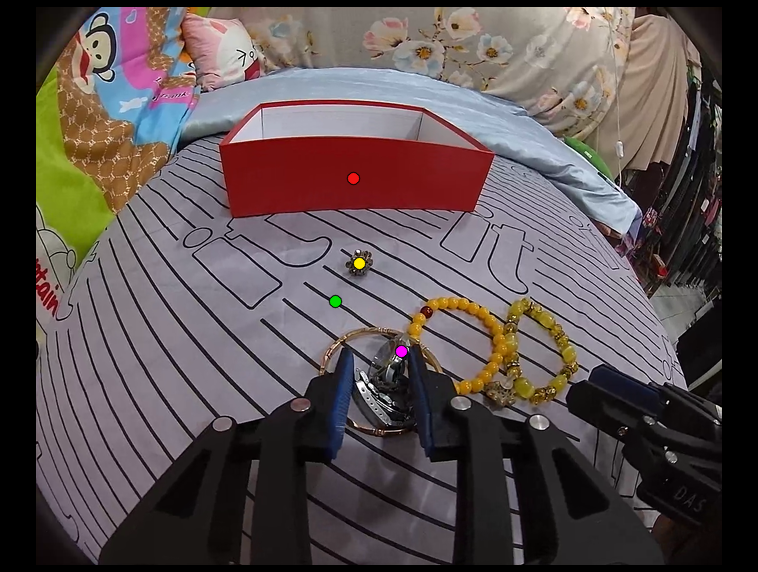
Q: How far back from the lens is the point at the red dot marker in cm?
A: Estimated at 19.2 centimetres.
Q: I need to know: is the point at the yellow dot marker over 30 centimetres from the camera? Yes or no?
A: No.
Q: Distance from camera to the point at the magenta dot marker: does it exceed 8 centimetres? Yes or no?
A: Yes.
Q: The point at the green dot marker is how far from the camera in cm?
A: The point at the green dot marker sits about 15.3 centimetres away.
